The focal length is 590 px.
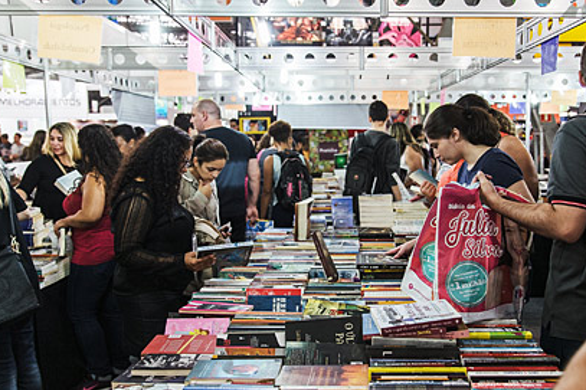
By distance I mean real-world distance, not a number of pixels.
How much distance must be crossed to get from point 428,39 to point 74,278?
27.2ft

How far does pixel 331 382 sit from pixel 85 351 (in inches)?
119

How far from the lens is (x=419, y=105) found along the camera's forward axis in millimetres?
13711

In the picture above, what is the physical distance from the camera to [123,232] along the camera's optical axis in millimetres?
3141

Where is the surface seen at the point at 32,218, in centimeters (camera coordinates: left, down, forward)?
(181, 16, 428)

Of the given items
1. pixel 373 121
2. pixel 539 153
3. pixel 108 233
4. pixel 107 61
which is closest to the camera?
pixel 108 233

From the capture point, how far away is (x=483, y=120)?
8.76 ft

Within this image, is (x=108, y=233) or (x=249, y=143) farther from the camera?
(x=249, y=143)

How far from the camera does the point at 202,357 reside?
173 centimetres

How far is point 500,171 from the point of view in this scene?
252cm

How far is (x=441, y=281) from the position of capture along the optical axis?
6.29ft

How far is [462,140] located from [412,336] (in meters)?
1.32

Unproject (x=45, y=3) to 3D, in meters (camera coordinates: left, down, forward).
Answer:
(1.36, -1.06, 3.43)

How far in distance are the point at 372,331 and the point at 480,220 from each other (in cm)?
53

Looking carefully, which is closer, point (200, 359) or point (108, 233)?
point (200, 359)

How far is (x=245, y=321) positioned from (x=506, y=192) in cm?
102

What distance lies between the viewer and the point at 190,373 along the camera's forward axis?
1.57 meters

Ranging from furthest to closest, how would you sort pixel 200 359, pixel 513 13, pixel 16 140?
1. pixel 16 140
2. pixel 513 13
3. pixel 200 359

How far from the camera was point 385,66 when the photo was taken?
272 inches

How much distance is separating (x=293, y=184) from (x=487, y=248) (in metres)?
3.76

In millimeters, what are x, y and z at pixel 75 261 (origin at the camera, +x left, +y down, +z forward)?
(1392, 430, 3924)

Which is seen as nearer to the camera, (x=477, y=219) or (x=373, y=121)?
(x=477, y=219)

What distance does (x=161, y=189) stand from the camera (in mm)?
3207
